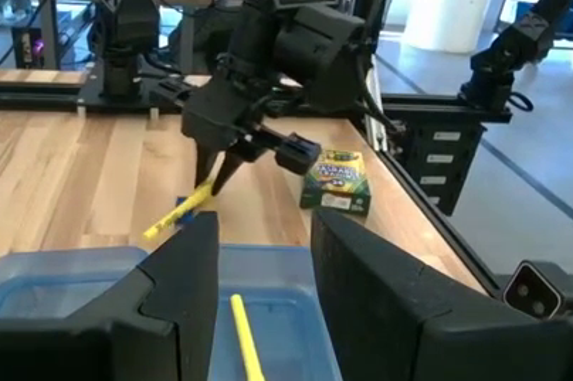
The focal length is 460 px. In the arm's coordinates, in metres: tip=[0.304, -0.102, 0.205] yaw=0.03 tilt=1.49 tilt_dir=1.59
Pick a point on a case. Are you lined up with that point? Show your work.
Case: at (336, 183)
Going straight down, the gripper lands: below the image
Gap right in the image ≈ 0.131 m
Gap up in the image ≈ 0.347 m
Image right, in the arm's axes = (cos(yaw), sin(yaw)) = (cos(0.03), sin(0.03)) = (1.000, 0.030)
Image up, in the arm's axes = (-sin(yaw), cos(yaw)) = (-0.030, 1.000)
Move = gap right × image right + gap up × image up = 0.131 × (1.000, 0.030) + 0.347 × (-0.030, 1.000) = (0.121, 0.351) m
Goal = tip + move = (0.304, -0.102) + (0.121, 0.351) = (0.425, 0.249) m
Length of the move = √(0.121² + 0.351²) = 0.371 m
Lined up (within 0.02 m)? 0.371 ≥ 0.02, so no
